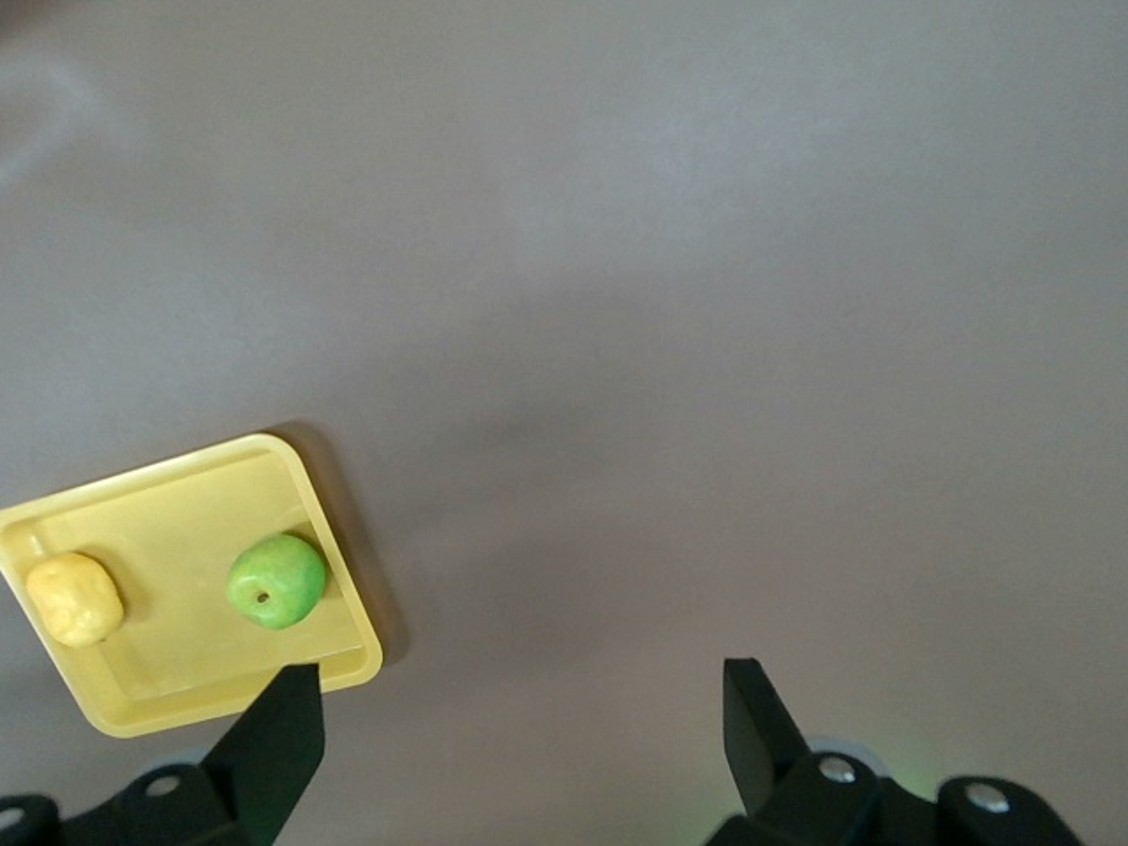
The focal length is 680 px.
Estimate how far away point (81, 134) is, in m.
0.559
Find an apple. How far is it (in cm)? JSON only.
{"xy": [275, 582], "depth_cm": 58.5}
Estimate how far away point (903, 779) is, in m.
0.678
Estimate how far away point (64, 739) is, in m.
0.739
